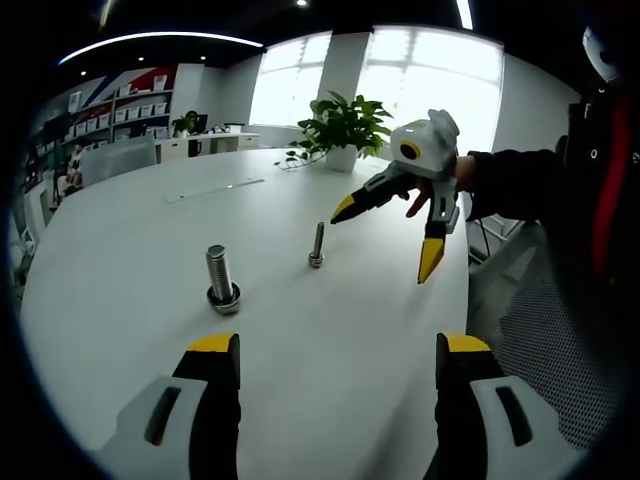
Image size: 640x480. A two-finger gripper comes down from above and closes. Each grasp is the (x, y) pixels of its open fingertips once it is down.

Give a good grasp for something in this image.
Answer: [[187, 284], [253, 276]]

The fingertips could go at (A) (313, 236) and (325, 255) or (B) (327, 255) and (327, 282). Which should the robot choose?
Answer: A

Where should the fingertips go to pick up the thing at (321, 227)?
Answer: [[306, 243], [329, 247]]

